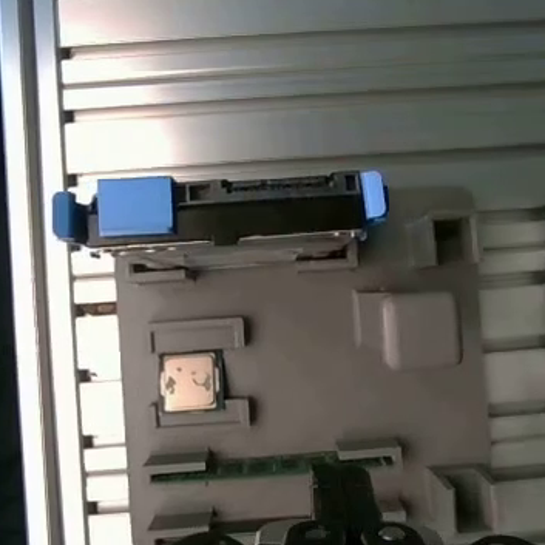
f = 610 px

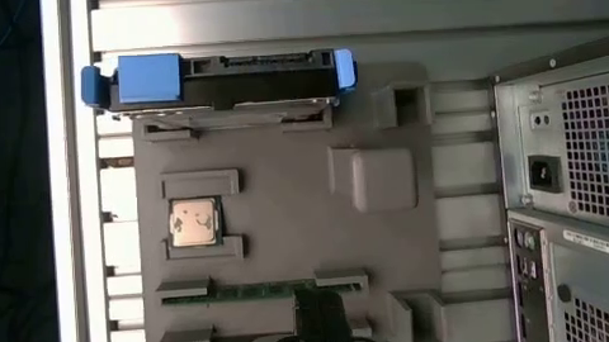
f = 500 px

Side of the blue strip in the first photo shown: left.
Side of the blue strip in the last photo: left.
